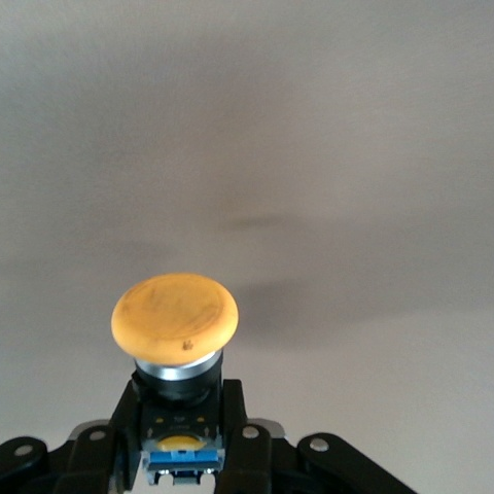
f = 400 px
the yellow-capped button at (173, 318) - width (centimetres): 3.9
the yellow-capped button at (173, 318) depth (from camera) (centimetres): 12.1
